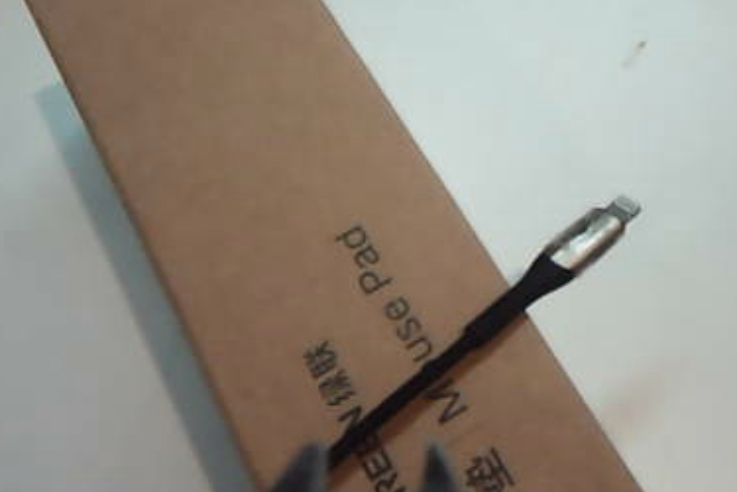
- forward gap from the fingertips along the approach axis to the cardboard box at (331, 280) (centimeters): 8.9
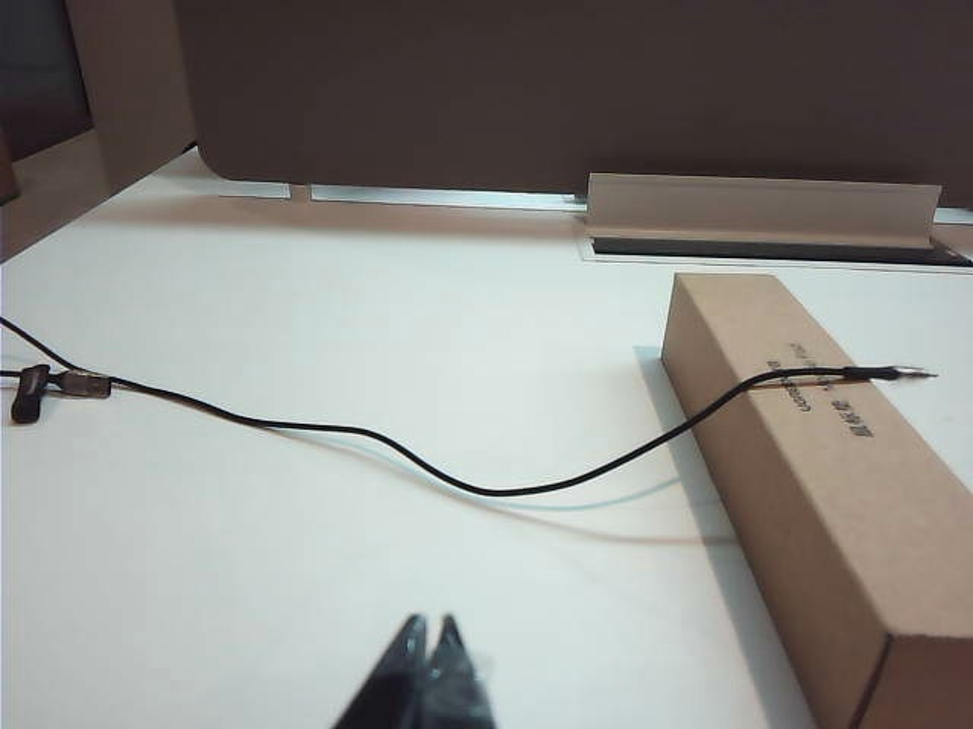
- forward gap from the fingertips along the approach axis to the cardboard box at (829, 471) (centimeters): 15.5
